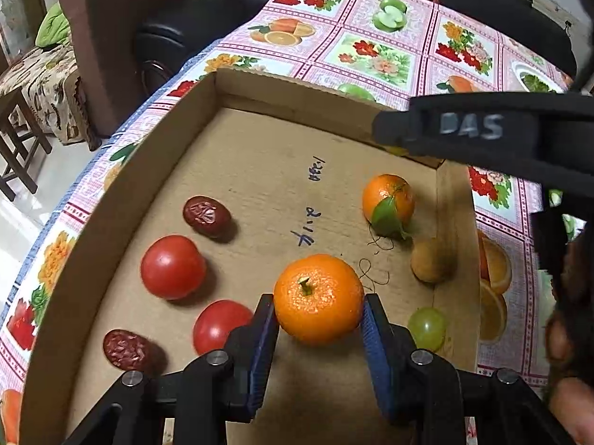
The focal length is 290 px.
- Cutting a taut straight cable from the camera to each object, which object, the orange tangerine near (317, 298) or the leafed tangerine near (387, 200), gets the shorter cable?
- the orange tangerine
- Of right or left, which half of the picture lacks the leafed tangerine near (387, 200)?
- left
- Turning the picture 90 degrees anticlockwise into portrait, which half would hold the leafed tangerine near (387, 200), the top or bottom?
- top
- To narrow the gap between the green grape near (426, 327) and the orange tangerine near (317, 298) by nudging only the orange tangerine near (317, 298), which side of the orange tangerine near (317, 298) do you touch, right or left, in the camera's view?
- left
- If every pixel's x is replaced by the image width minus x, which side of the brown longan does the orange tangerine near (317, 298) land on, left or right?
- right
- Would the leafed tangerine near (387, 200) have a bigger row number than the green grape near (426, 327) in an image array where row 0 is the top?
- no
